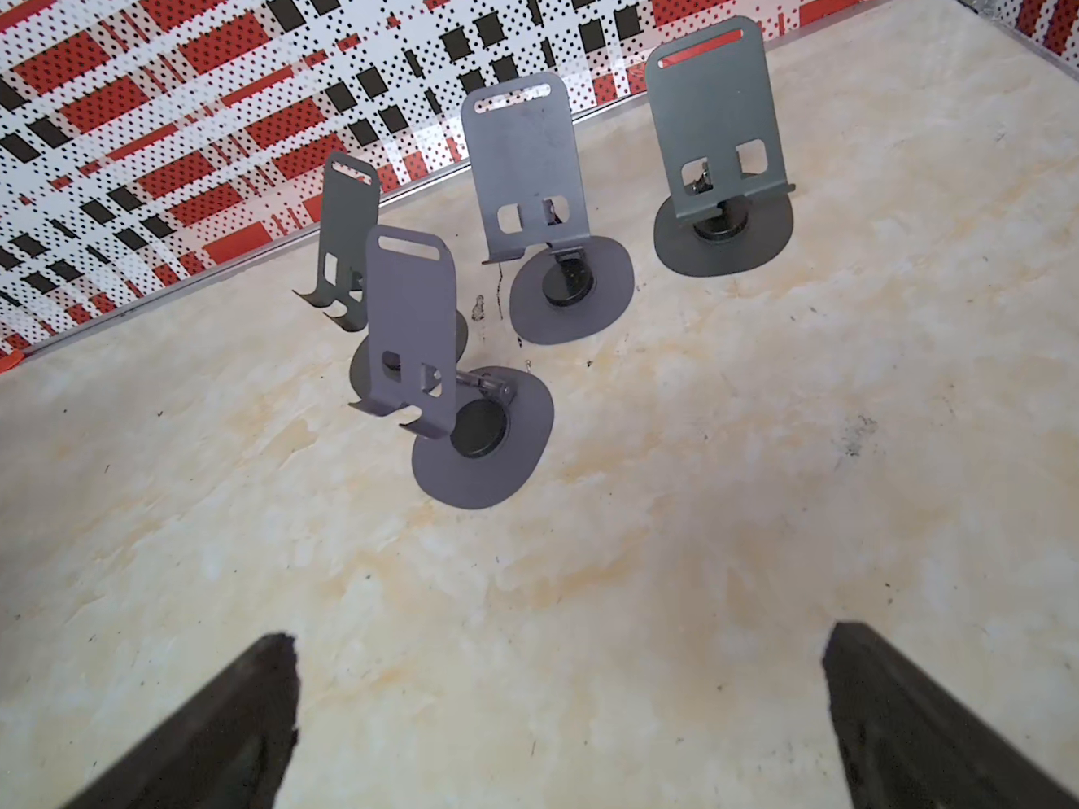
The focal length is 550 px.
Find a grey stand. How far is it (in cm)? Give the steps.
Location: (696, 94)
Edges: (661, 149), (780, 144)
Size in the image = √((780 - 661)² + (149 - 144)²) = 119 px
True size ≈ 5.9 cm
Distance = focal length × true size / size in the image = 550 × 5.9 / 119 = 27.3 cm
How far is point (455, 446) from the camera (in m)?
0.307
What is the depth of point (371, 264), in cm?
25.6
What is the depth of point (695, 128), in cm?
27.8
